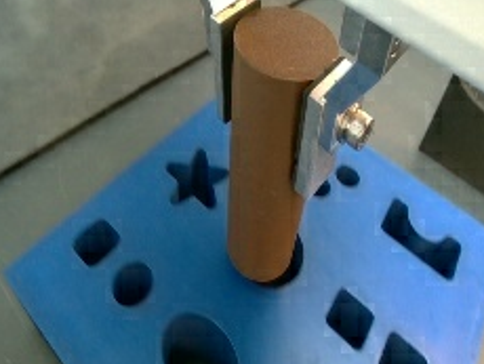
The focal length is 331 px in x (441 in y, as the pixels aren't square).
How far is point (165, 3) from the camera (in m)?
0.375
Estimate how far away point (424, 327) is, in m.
0.192
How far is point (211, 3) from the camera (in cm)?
12.9
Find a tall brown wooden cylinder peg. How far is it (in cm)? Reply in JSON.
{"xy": [276, 143], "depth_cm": 13.1}
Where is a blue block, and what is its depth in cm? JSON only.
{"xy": [462, 322], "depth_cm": 19.6}
